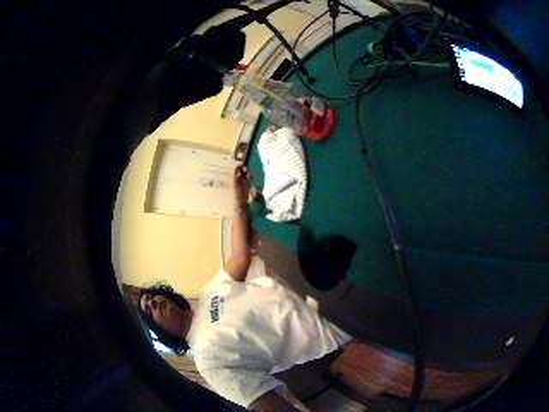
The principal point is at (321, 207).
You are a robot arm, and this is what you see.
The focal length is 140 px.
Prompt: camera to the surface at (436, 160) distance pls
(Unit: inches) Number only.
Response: 5.2

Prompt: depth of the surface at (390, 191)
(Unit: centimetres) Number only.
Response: 18.0

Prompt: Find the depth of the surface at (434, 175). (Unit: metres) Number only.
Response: 0.133

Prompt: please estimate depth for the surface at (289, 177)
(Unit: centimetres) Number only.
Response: 31.9

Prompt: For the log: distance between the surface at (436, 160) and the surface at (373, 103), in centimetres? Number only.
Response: 16.9

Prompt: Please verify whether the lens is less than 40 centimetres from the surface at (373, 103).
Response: yep

